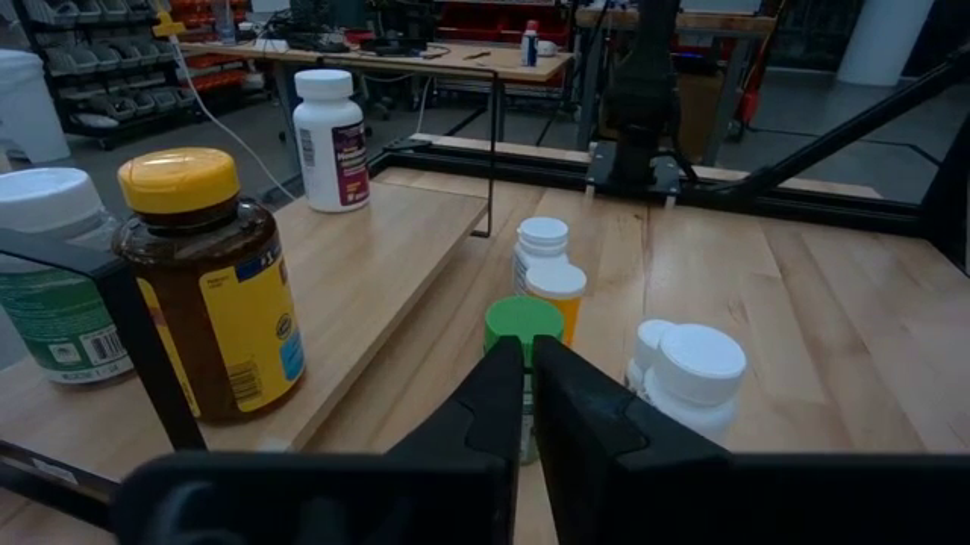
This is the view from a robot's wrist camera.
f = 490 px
To bring the white cap at (49, 196) horizontally closer to the small white bottle at (328, 115), is moving it rightward in the image the wrong way?
no
From which side of the photo should a sideways-moving cover start so that the small white bottle at (328, 115) stays visible longer than the white cap at (49, 196), right or left?
left
Is the sign of range_to(the white cap at (49, 196)) minus range_to(the small white bottle at (328, 115)) positive or negative?
negative
If a photographer sorted just the white cap at (49, 196) and the small white bottle at (328, 115) into near and far layers, would the white cap at (49, 196) go in the foreground or the background?
the foreground
